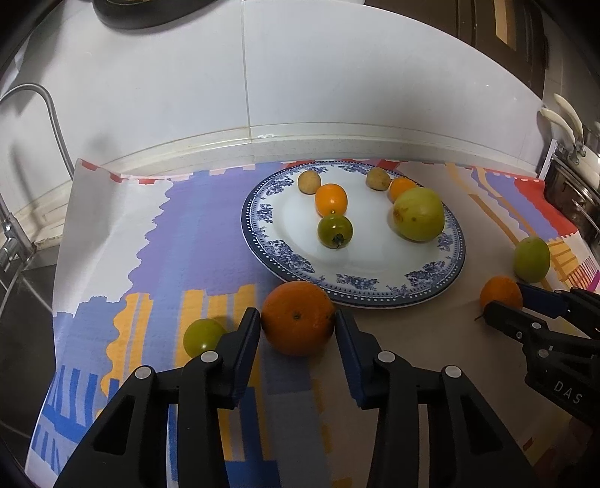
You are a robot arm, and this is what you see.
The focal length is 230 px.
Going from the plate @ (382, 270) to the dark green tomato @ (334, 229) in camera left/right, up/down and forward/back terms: 0.037 metres to the left, 0.031 metres up and 0.006 metres forward.
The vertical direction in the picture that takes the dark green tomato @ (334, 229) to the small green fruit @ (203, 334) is down.
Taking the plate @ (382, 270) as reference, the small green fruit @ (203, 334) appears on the left side in the photo.
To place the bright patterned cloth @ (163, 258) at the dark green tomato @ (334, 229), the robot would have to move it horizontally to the right in the image.
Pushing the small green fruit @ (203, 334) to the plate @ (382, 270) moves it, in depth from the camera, farther
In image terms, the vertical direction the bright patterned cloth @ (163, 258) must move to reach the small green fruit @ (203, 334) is down.
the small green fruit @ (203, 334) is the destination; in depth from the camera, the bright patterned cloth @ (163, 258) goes closer
